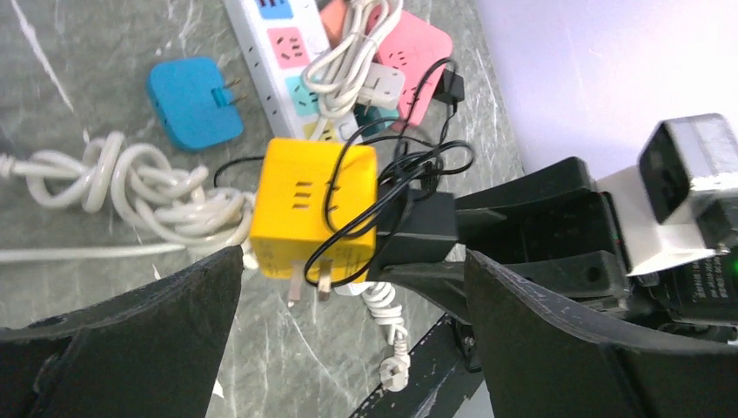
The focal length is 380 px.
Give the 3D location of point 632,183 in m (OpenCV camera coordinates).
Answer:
(0.145, -0.015, 0.204)

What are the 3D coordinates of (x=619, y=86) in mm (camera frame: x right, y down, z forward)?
(396, -196, 585)

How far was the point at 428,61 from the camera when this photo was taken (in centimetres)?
44.2

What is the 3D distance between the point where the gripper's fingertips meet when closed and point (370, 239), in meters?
0.03

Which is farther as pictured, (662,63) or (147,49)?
(662,63)

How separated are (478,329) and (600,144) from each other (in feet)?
2.09

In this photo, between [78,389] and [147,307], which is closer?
[78,389]

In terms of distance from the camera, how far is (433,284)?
22.0 centimetres

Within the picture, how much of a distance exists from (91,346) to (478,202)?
202 mm

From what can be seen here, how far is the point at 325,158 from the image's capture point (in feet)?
0.63

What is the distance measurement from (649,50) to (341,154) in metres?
0.59

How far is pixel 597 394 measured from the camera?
63 millimetres

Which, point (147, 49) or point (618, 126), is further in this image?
point (618, 126)

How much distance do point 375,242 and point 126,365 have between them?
12.1cm

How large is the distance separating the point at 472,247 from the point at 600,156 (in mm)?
512

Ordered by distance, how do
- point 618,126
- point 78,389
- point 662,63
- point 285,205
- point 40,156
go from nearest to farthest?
point 78,389
point 285,205
point 40,156
point 662,63
point 618,126

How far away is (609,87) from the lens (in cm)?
59.4

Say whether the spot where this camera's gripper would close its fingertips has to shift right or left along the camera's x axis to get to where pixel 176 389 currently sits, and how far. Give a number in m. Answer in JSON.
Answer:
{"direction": "left", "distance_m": 0.044}

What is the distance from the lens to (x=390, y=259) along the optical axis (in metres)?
0.21

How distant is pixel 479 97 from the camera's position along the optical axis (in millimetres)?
598

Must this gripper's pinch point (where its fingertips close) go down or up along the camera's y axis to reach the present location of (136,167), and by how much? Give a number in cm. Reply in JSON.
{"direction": "up", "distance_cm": 4.3}

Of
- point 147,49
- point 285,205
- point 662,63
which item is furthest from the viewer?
point 662,63

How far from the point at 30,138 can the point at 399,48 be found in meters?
0.34

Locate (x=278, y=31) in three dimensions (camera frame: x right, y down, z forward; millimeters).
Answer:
(-76, -152, 317)

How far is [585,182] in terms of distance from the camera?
20.6 centimetres

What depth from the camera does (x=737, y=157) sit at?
161mm

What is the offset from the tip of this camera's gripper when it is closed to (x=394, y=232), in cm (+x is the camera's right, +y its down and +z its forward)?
(1.9, -0.7, 3.7)
